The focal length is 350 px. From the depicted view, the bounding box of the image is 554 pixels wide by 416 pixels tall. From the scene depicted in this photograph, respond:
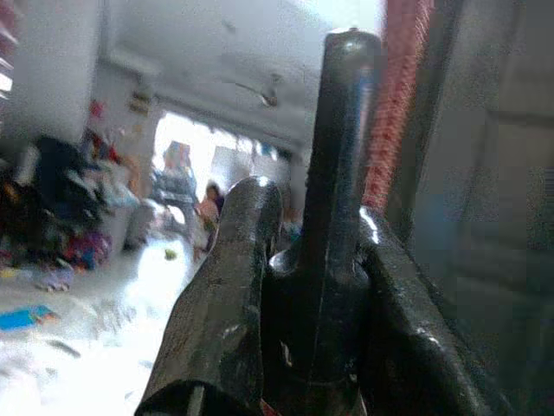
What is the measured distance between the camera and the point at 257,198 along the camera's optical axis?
84 millimetres

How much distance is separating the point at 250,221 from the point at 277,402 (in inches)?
1.46

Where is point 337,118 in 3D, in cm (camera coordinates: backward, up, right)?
(-6.3, 1.6, 1.0)

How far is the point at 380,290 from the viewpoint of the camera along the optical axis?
6.4 centimetres

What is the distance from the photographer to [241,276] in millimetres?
60

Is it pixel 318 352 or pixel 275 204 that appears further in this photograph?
pixel 275 204

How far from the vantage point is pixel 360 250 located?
2.82 inches

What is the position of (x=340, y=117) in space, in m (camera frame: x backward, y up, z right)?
(-0.062, 0.016, 0.011)

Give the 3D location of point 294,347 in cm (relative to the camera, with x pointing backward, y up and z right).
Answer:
(-6.8, -2.7, 0.3)

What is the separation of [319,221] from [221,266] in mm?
19

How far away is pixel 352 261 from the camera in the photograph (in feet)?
0.216

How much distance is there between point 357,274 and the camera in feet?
0.216

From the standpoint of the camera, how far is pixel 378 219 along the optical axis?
3.26 inches

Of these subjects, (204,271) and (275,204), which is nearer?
(204,271)

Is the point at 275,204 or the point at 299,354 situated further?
the point at 275,204

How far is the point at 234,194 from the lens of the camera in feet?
0.293

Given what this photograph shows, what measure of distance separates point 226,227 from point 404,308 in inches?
1.48

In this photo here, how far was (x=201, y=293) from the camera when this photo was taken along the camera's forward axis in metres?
0.058
